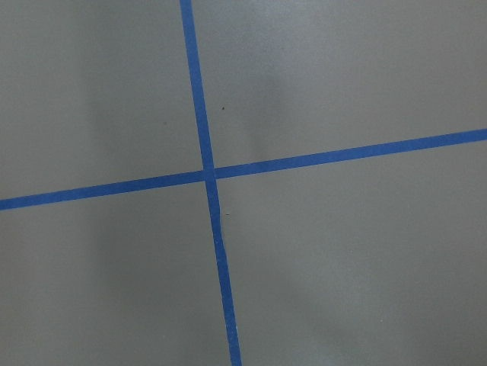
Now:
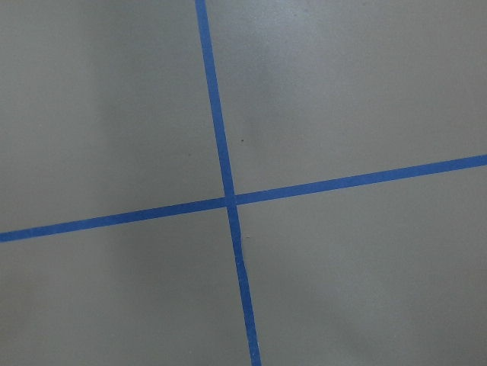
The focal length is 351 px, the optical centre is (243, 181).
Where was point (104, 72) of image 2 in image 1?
[71, 29]
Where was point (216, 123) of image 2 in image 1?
[195, 89]
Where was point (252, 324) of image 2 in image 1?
[230, 307]
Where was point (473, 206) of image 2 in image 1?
[468, 184]
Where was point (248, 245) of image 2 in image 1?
[227, 222]
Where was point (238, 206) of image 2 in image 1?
[217, 180]
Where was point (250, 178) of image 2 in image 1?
[231, 150]
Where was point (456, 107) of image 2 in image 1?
[454, 77]
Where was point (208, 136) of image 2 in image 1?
[185, 102]
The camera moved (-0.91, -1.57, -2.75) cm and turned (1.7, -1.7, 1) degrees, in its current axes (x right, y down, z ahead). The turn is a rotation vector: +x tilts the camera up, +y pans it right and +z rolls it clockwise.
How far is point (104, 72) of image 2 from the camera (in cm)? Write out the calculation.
Same point in image 1: (71, 29)
Lens distortion: small
Without the rotation = (71, 29) rotated by (-1.7, 1.7, -1) degrees = (83, 46)
Disparity in y = 46 − 72 = -26 px
Pixels from centre = 46 − 181 = -135 px
Depth = (focal length × move down − pixels from centre × move ahead) / disparity = (351 × (-1.57) − (-135) × (-2.75)) / (-26) = (-551.07 − 371.25) / (-26) = -922.32 / (-26) = 35.5 cm
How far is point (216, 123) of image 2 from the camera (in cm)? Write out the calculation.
Same point in image 1: (195, 89)
Lens distortion: small
Without the rotation = (195, 89) rotated by (-1.7, 1.7, -1) degrees = (204, 101)
Disparity in y = 101 − 123 = -22 px
Pixels from centre = 101 − 181 = -80 px
Depth = (focal length × move down − pixels from centre × move ahead) / disparity = (351 × (-1.57) − (-80) × (-2.75)) / (-22) = (-551.07 − 220) / (-22) = -771.07 / (-22) = 35.0 cm
